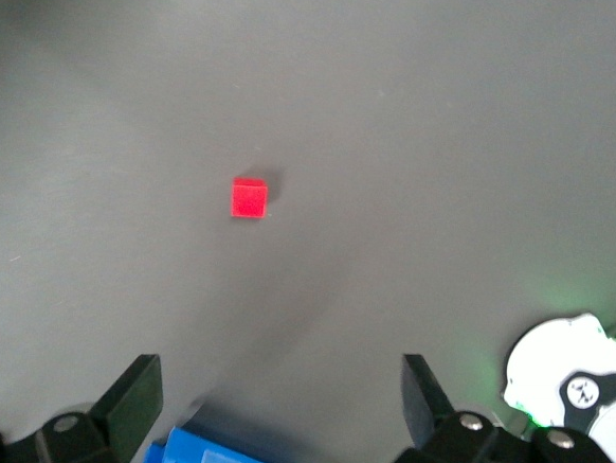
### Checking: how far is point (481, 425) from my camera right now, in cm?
Roughly 10.3 cm.

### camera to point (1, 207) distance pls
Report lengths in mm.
Roughly 434 mm.

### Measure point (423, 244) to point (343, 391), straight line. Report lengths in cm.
Roughly 25.0 cm.

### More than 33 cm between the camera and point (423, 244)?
Yes.

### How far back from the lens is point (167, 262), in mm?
Roughly 491 mm.

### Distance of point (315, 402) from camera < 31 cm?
No.

